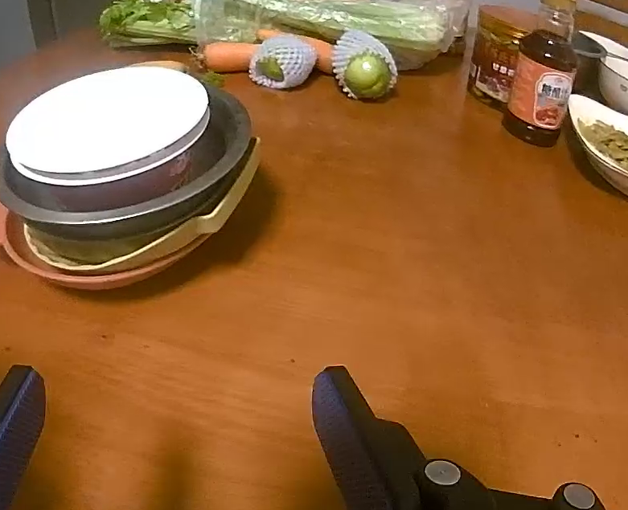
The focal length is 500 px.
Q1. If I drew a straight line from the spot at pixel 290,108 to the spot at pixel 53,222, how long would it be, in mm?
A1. 284 mm.

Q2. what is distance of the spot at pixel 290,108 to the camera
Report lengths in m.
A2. 0.440 m.

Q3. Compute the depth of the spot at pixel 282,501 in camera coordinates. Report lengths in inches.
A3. 7.3 in.

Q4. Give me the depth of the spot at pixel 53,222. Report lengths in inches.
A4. 7.9 in.

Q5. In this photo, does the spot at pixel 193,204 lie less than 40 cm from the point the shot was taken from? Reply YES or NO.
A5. YES.

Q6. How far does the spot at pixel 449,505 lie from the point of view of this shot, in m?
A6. 0.075 m.

